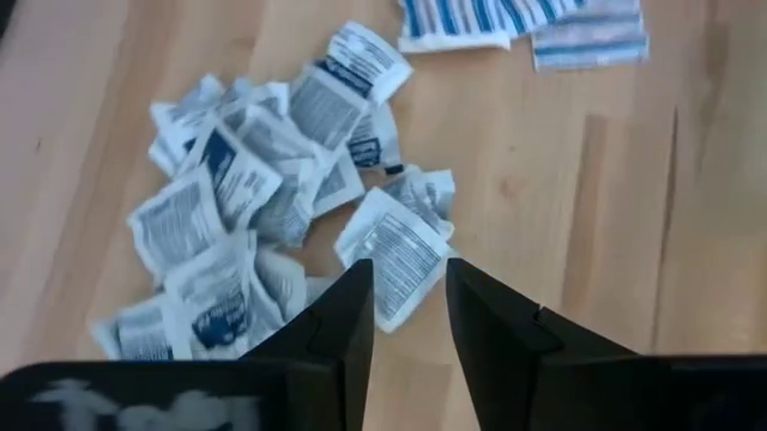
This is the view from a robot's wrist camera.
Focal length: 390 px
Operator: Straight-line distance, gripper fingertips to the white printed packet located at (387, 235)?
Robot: 6.5 centimeters
